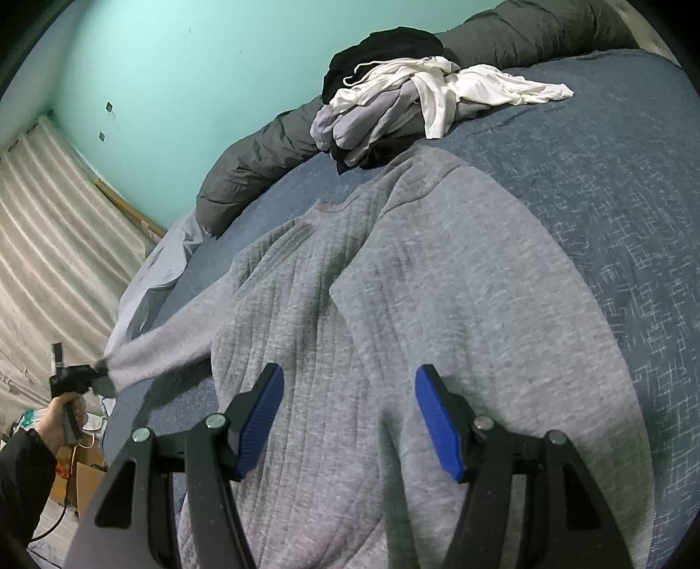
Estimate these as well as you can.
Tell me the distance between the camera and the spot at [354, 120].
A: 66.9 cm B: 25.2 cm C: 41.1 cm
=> C
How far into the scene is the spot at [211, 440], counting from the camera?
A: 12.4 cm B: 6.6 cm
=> B
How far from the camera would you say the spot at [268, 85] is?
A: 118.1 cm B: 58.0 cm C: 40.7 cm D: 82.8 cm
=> D
